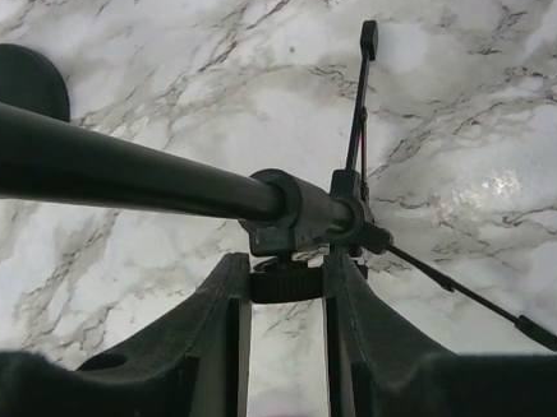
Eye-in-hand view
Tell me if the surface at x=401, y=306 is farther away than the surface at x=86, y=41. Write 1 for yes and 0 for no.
0
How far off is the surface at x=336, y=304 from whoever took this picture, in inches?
Approx. 4.0 inches
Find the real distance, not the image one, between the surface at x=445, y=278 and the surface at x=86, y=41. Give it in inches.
Approx. 11.3 inches
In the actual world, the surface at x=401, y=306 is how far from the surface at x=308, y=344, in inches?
Approx. 2.3 inches
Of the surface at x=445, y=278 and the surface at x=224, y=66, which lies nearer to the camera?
The surface at x=445, y=278
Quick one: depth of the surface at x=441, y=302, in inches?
Approx. 10.5 inches
